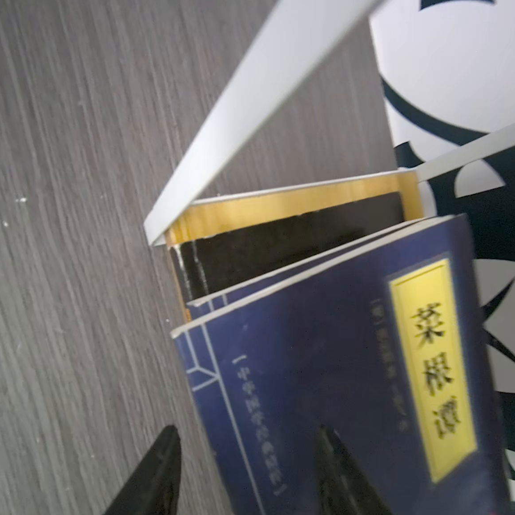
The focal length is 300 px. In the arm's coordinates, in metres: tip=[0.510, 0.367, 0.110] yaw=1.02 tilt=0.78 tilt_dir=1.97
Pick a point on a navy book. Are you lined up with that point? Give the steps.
Navy book: at (304, 368)
Going straight down, the gripper lands at: (240, 436)
Gap right in the picture ≈ 0.023 m
Gap up in the picture ≈ 0.019 m
Picture right, in the arm's axes = (cos(yaw), sin(yaw)) = (cos(1.02), sin(1.02)) = (0.523, 0.852)
Picture up, in the arm's axes = (-sin(yaw), cos(yaw)) = (-0.852, 0.523)
Move = gap right * picture right + gap up * picture up = 0.023 * (0.523, 0.852) + 0.019 * (-0.852, 0.523) = (-0.004, 0.030) m
New position = tip + move = (0.510, 0.367) + (-0.004, 0.030) = (0.506, 0.397) m
Distance to move = sqrt((-0.004)^2 + 0.030^2) = 0.030 m
Lined up (within 0.02 m)? 0.030 >= 0.02, so no
